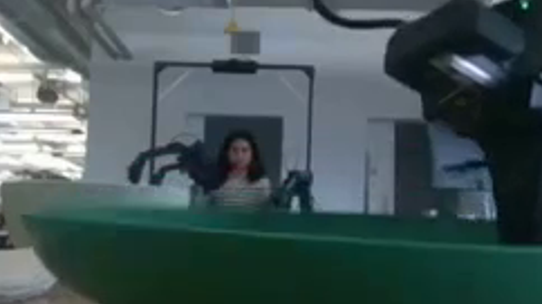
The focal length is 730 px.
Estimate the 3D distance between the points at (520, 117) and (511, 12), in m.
0.072
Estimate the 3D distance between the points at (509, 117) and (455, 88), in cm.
6.5
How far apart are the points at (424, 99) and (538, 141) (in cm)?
9.9
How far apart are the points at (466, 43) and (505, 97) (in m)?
0.057
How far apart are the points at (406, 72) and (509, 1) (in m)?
0.082
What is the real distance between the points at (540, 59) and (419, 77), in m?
0.063
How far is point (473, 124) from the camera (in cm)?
39.2
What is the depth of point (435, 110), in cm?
45.2
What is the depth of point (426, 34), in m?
0.350
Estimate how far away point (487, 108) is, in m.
0.382
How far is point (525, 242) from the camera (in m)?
0.375
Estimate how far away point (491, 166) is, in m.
0.390
